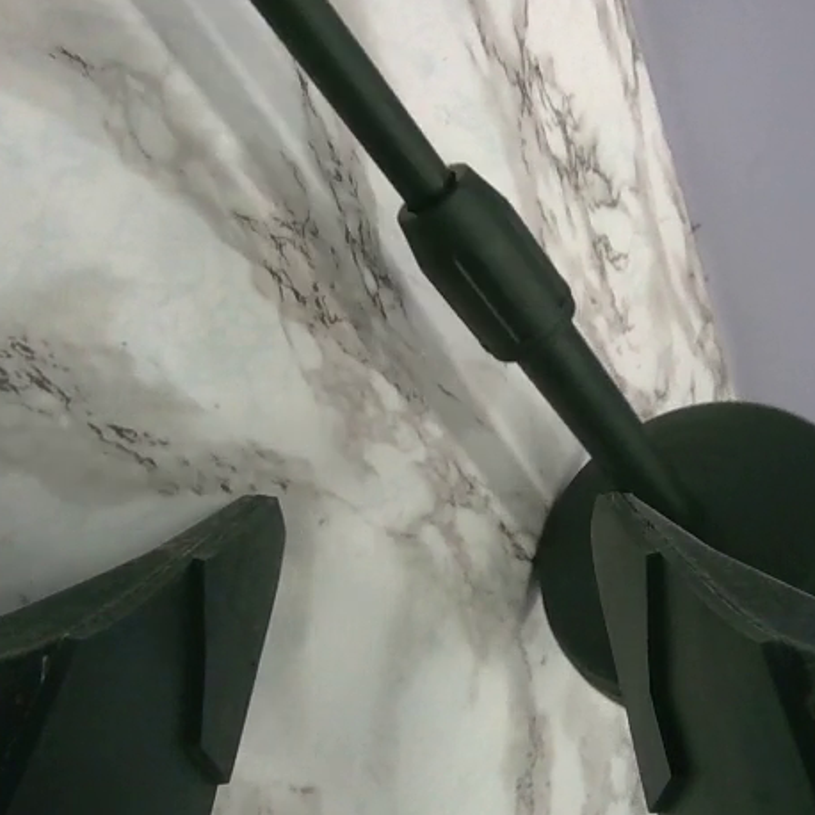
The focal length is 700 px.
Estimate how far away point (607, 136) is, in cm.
30.2
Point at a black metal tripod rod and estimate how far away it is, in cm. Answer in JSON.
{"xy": [301, 16], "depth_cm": 12.2}
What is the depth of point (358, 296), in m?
0.179
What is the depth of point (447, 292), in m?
0.154
